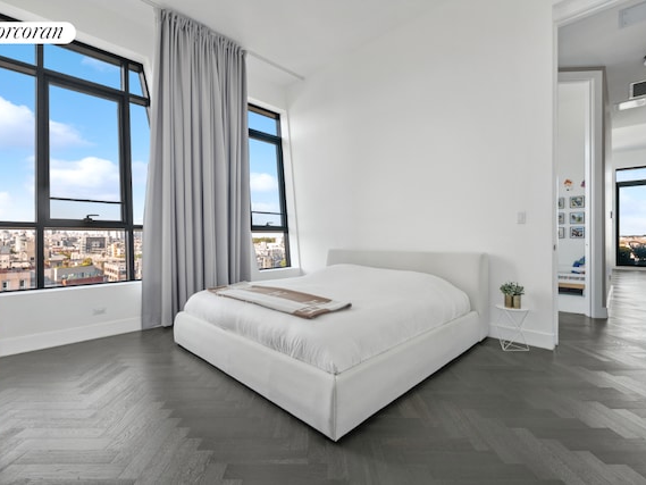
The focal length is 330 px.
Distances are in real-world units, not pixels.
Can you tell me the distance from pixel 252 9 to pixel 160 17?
943 mm

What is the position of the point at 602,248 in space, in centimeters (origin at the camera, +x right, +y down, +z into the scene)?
(306, 6, 369)

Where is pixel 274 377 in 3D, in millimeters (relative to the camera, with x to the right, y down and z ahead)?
(-273, 748, 1818)

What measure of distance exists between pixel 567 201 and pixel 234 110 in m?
4.72

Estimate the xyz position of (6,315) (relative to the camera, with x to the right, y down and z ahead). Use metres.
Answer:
(-2.59, 0.59, 2.63)

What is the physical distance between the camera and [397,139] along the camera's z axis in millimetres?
3742

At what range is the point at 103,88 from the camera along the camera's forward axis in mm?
3401

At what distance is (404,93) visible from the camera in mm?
3653

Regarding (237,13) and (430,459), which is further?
(237,13)

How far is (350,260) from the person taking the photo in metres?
4.03

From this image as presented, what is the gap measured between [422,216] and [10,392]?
3591 millimetres

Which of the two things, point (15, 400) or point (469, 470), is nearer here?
point (469, 470)

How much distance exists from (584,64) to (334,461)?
494 cm

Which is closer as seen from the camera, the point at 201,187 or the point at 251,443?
the point at 251,443

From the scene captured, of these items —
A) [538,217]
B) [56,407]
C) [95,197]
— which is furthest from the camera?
[95,197]

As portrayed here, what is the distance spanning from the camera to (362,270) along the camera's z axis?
10.9ft

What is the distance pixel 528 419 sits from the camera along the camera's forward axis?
5.64 ft

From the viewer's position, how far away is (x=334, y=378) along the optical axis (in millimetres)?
1552

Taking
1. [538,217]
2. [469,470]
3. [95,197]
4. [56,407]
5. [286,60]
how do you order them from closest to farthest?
1. [469,470]
2. [56,407]
3. [538,217]
4. [95,197]
5. [286,60]

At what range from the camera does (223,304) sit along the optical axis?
7.93 ft

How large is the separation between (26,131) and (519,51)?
4.46 meters

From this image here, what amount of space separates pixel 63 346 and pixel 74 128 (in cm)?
212

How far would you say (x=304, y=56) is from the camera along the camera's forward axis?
14.1 feet
